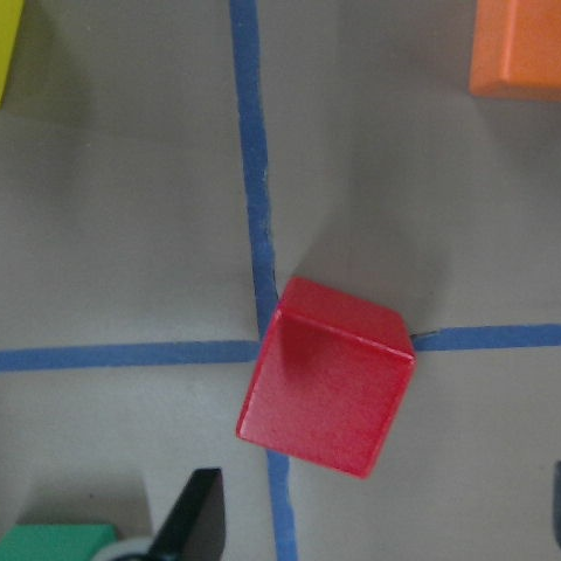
how much do i slide the jaws over and up or down so they're lined up on the red block
Tell me briefly. Answer: 1.5 cm left and 2.7 cm up, then it's aligned.
Approach-axis distance from fingertips to the red block, please. Tell me briefly. Answer: About 2.3 cm.
